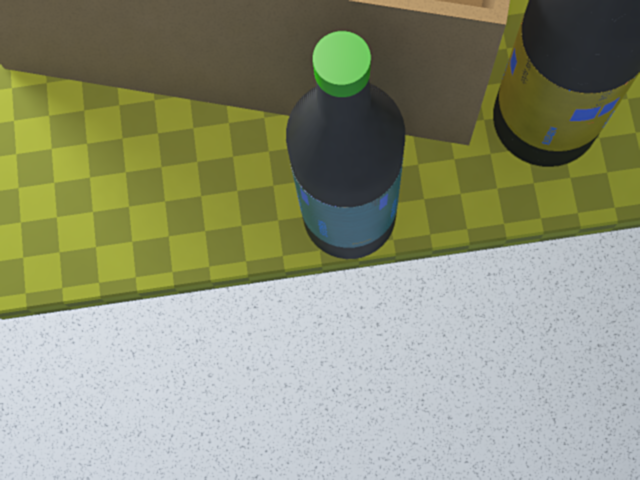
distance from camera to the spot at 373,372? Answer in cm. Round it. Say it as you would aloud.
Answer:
One hundred seventy-one centimetres
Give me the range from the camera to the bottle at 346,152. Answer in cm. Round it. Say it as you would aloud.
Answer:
Sixty centimetres
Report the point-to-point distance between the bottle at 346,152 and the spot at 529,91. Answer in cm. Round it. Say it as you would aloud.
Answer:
Eighteen centimetres
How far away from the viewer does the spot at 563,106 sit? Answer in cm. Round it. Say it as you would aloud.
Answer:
Sixty-nine centimetres
